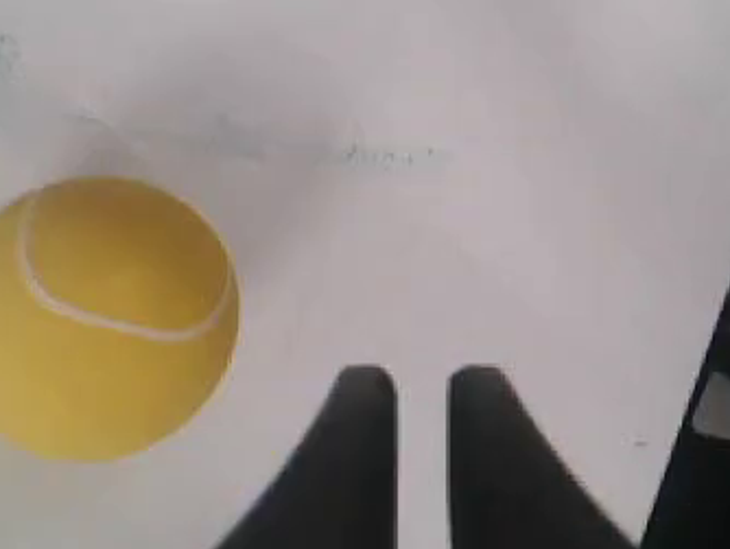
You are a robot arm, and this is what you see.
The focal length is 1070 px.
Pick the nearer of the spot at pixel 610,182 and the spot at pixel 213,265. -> The spot at pixel 213,265.
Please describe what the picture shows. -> The picture shows a yellow tennis ball on a pale, marked surface, with two dark gripper fingers at the bottom and part of a black object at the right edge.
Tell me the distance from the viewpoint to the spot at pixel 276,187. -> 0.286 m.
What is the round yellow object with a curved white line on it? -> A tennis ball
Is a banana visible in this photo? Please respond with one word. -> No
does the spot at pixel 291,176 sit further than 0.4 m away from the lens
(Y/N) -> N.
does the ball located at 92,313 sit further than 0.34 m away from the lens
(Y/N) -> N.
